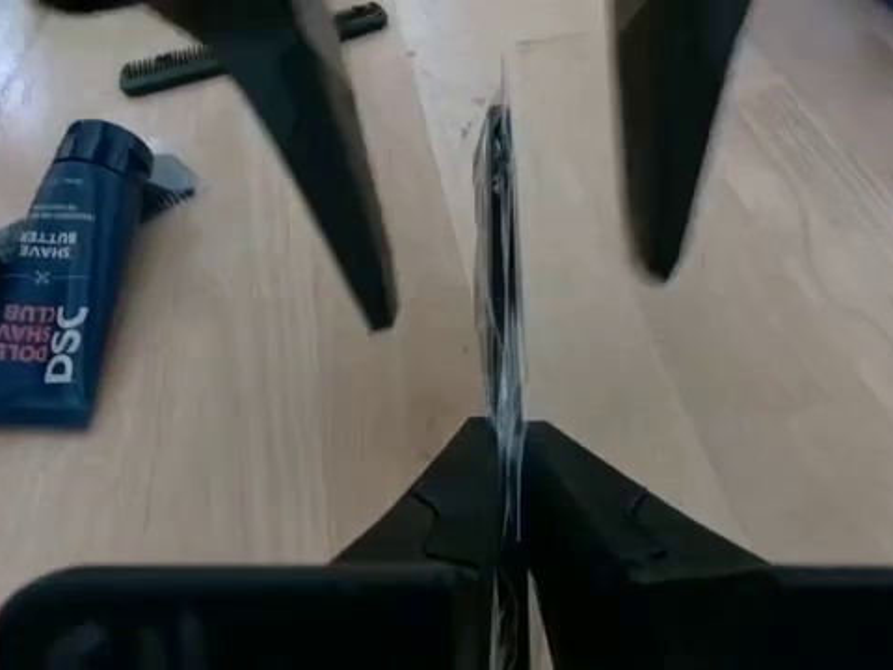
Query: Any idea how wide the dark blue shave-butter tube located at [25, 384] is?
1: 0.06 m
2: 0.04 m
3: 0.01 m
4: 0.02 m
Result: 2: 0.04 m
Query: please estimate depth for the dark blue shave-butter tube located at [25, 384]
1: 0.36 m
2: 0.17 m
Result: 2: 0.17 m
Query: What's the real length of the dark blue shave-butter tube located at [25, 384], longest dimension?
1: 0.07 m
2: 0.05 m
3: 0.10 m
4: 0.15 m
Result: 3: 0.10 m
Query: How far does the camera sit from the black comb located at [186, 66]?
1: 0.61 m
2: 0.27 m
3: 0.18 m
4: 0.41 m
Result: 2: 0.27 m
